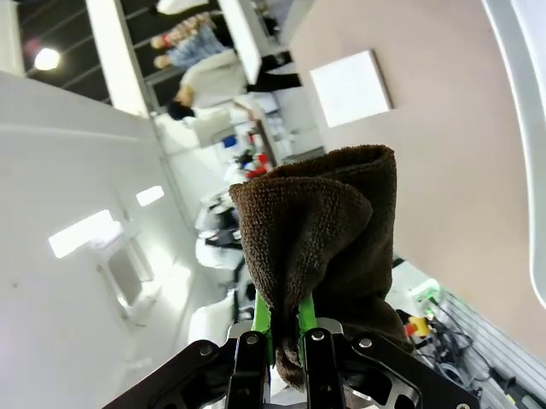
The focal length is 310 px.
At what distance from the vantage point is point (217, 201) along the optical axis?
84.2 cm

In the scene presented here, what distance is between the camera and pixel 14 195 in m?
1.643

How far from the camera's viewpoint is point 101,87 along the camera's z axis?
5128mm

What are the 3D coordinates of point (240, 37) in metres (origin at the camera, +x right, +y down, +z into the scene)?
(-0.200, -1.043, 1.658)

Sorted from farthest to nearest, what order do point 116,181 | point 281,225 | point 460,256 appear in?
point 116,181, point 460,256, point 281,225

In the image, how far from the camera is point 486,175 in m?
0.306

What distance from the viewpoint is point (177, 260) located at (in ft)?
14.585

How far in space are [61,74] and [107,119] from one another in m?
2.679

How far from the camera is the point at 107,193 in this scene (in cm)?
313.9

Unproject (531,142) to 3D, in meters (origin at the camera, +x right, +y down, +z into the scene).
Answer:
(0.224, -0.060, 0.199)

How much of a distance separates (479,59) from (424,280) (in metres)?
0.676

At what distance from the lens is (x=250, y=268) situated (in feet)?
0.430

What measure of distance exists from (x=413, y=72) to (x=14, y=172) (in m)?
2.474

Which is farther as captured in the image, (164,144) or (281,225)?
(164,144)

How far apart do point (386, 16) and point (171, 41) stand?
426.9cm

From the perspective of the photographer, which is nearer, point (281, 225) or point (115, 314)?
point (281, 225)

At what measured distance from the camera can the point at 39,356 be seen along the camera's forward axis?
1.352m

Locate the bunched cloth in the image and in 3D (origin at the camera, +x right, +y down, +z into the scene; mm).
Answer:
(324,221), at (20, 4, 120)
